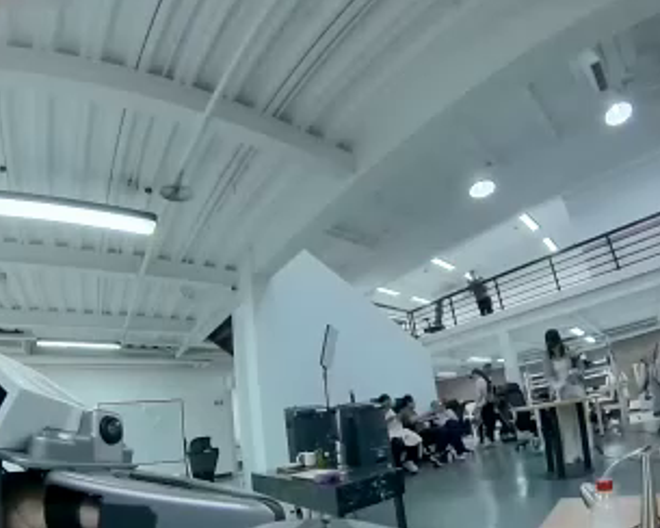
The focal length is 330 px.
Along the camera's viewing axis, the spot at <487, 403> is four hundred twenty-six centimetres out.
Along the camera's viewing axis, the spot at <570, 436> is two hundred fifty-two centimetres out.
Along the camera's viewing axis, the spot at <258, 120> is one hundred ninety-seven centimetres out.
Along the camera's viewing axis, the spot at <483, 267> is six hundred twenty-five centimetres out.
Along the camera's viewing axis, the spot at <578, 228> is five hundred fifty-three centimetres out.
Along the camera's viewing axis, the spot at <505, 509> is one hundred seventy-eight centimetres out.
